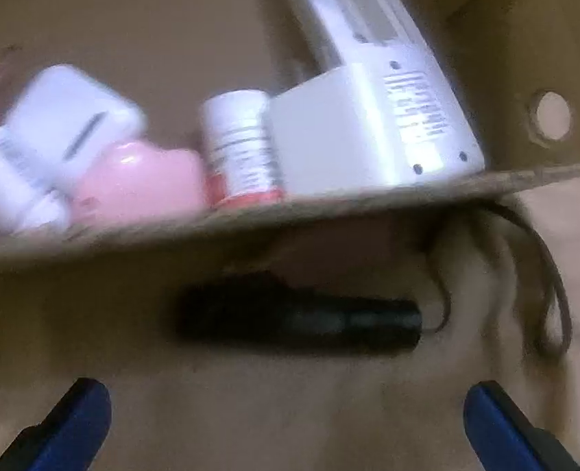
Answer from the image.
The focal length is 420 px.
nearest pick (the point at (x=393, y=411), the point at (x=311, y=76)) - the point at (x=393, y=411)
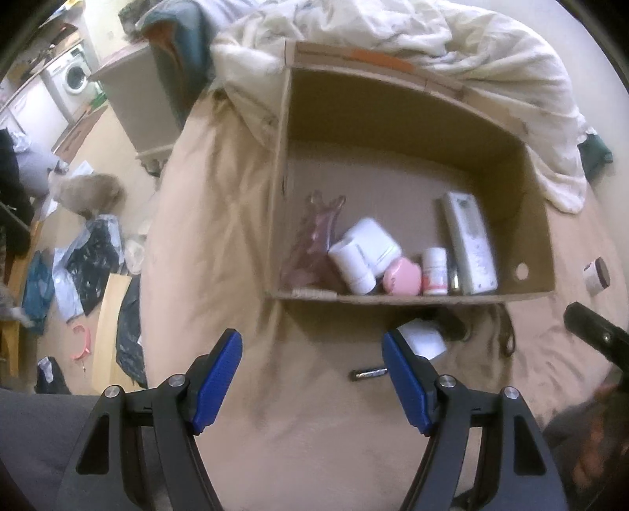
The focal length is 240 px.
nearest pick (the point at (x=458, y=280), the point at (x=178, y=436)) - the point at (x=178, y=436)
